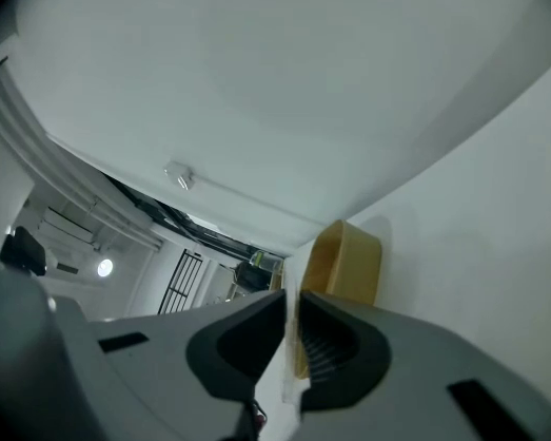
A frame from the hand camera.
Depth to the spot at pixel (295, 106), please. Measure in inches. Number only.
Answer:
7.8
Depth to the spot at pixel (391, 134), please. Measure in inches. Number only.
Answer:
6.8
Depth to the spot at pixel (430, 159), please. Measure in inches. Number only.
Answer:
6.6
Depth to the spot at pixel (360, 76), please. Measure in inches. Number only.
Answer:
5.1
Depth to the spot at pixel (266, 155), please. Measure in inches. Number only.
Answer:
12.4
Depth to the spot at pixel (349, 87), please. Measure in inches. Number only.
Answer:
5.8
